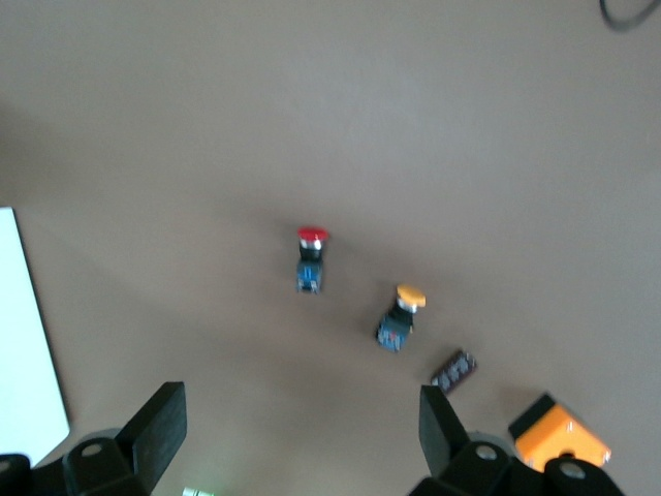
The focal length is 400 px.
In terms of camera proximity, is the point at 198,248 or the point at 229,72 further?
the point at 198,248

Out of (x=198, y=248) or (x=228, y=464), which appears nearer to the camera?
(x=198, y=248)

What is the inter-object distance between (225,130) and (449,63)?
282 millimetres

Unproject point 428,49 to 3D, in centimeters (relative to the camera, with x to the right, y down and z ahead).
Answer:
(11.1, -23.3, 46.2)

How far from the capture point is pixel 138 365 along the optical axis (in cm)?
58.5

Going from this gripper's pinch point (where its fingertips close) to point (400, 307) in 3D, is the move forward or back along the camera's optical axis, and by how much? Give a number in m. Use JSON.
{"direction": "forward", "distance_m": 0.347}

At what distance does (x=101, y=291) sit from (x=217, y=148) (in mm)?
269

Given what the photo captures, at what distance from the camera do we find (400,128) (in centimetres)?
48.4

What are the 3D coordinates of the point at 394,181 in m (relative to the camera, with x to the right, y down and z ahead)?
(0.076, -0.085, 0.498)

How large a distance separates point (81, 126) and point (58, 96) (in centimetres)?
4.5

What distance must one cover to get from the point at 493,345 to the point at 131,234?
511 millimetres

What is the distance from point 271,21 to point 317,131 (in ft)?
0.45

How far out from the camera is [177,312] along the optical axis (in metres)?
0.56

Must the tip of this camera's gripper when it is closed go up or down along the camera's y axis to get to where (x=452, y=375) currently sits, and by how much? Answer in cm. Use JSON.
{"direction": "down", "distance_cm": 10.4}

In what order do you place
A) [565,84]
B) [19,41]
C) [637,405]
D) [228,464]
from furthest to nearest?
[228,464]
[637,405]
[19,41]
[565,84]

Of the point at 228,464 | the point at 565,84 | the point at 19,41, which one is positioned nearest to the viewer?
the point at 565,84

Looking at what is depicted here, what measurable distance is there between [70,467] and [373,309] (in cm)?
45.3

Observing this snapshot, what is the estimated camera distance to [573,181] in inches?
18.89

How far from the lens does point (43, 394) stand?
0.57 metres

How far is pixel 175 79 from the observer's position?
493mm

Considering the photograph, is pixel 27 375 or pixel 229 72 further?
pixel 27 375

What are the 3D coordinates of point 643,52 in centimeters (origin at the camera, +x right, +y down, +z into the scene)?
(34.8, -22.1, 44.4)

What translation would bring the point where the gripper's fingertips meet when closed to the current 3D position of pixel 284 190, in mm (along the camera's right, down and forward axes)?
(-51, -135, 348)

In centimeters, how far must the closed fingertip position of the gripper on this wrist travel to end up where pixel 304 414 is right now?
45.5

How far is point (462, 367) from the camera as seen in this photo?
517 millimetres

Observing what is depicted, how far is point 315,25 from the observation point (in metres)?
0.47

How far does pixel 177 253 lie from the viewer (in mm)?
543
